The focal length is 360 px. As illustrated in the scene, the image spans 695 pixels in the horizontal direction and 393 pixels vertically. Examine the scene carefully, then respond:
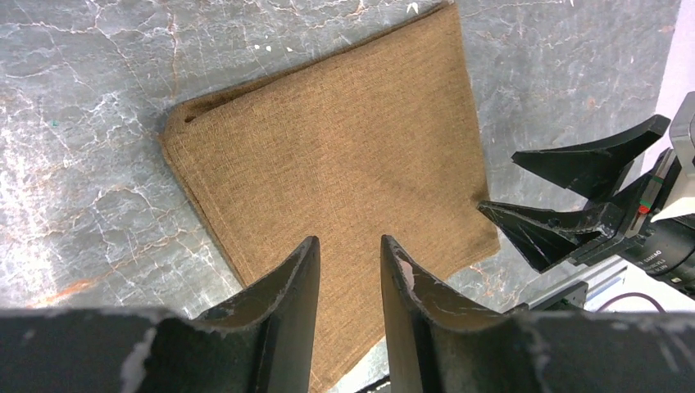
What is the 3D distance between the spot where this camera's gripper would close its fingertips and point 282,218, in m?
0.10

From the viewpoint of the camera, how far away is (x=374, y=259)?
0.992ft

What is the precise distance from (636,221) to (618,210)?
0.039 ft

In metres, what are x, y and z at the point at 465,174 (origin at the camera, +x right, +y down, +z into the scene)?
(0.107, -0.022, 0.335)

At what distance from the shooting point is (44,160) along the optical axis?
165 mm

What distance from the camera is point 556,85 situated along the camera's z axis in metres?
0.41

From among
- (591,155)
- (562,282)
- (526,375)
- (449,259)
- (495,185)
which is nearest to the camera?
(526,375)

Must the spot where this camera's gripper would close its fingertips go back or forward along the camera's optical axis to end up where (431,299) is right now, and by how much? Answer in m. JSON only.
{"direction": "back", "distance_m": 0.068}

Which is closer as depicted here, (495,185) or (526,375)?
(526,375)

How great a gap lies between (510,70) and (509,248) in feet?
0.68

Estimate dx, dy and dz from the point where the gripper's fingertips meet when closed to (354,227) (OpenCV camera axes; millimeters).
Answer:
(3, 5, 132)

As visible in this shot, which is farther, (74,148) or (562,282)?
(562,282)

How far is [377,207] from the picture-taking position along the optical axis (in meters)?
0.29

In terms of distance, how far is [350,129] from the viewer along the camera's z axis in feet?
0.83

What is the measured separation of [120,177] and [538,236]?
301mm

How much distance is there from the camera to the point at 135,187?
189mm

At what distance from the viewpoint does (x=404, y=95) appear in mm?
273

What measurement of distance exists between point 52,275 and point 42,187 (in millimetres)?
45

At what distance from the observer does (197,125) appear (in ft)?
0.62

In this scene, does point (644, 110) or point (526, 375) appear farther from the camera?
point (644, 110)

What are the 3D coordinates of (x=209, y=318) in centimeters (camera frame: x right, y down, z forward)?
(-2.8, 2.3, 6.8)

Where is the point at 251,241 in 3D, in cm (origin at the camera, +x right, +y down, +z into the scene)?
(-6.7, 2.9, 23.3)

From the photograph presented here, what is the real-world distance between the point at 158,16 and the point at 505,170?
0.34m

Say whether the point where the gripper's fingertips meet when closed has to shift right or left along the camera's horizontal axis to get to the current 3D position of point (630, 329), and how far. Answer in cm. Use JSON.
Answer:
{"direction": "right", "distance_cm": 2.7}

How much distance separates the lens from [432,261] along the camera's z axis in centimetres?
34.4

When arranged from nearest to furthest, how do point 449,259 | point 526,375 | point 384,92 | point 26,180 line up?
point 526,375
point 26,180
point 384,92
point 449,259

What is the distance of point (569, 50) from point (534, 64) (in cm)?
7.1
